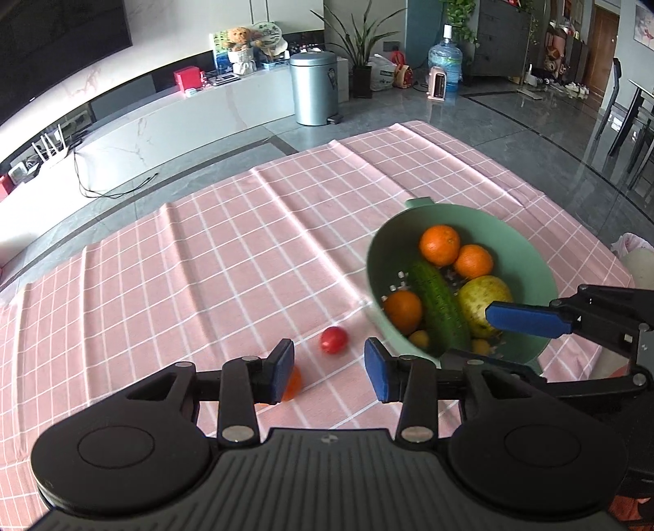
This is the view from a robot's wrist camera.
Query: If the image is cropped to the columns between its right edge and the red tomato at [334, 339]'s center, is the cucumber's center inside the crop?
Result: yes
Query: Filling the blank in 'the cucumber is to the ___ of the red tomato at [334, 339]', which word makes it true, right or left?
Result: right
